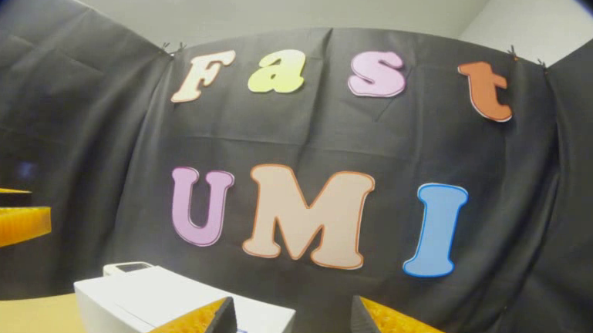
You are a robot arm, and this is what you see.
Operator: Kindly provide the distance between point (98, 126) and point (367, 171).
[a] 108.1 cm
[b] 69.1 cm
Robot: a
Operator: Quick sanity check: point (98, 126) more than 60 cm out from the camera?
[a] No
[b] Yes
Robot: b
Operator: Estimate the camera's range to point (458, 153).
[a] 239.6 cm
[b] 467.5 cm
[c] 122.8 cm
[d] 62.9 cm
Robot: d
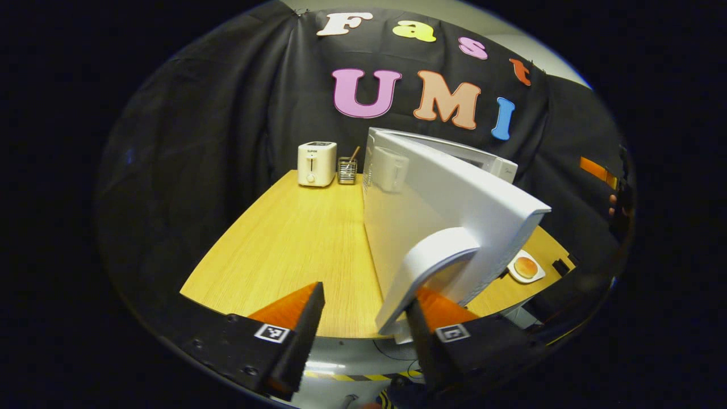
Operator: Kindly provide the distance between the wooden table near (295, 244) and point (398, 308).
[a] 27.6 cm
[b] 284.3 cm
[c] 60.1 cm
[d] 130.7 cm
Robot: a
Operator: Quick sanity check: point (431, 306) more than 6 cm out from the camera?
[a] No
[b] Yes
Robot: b
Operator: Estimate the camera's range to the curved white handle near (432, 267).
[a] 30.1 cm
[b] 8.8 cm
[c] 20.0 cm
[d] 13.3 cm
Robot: b
